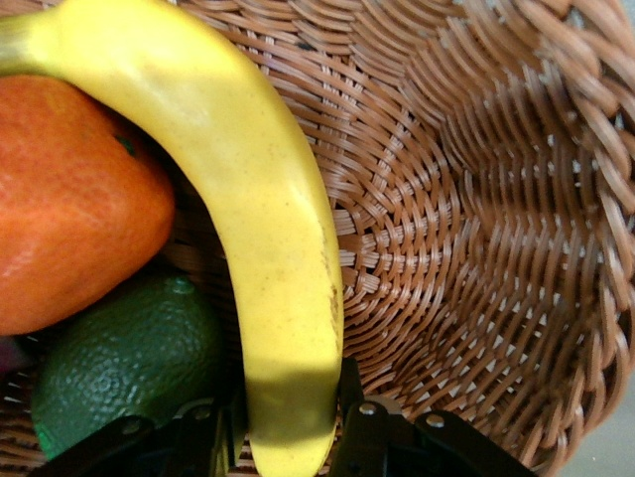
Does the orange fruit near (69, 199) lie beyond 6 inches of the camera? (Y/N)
N
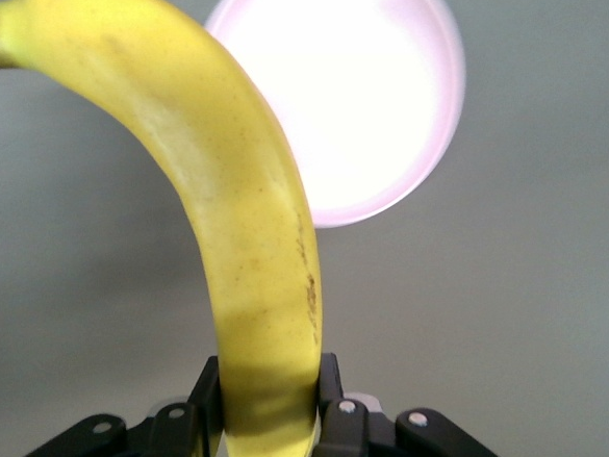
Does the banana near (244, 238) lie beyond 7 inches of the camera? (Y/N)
N
